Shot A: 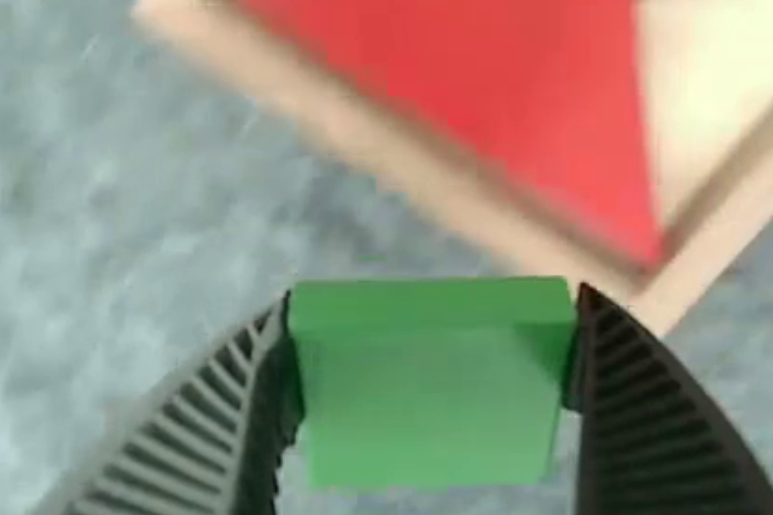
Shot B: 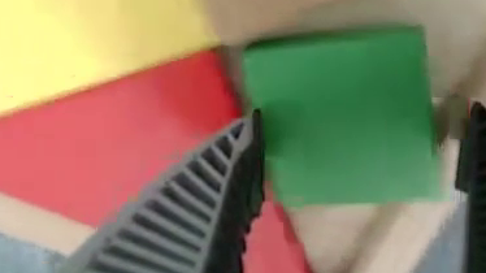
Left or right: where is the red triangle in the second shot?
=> left
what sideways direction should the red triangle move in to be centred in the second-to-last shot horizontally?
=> left
